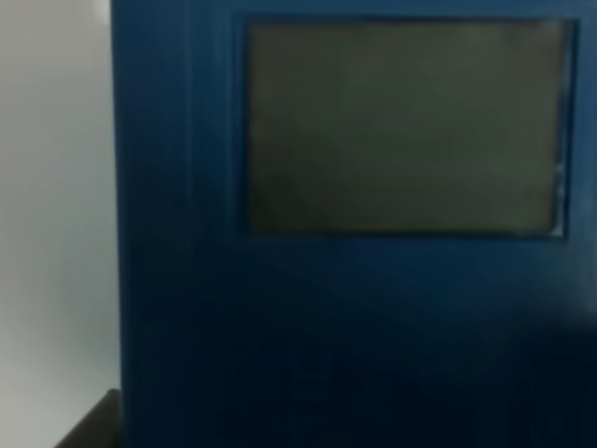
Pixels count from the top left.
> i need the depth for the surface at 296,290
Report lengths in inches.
4.1 inches.
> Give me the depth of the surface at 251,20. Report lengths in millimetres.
98 millimetres.
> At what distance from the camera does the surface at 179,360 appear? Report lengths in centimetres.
10.5 centimetres.
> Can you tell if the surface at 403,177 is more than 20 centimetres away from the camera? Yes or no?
No.
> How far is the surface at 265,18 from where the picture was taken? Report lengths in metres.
0.098 metres.
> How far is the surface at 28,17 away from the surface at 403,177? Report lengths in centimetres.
13.9 centimetres.
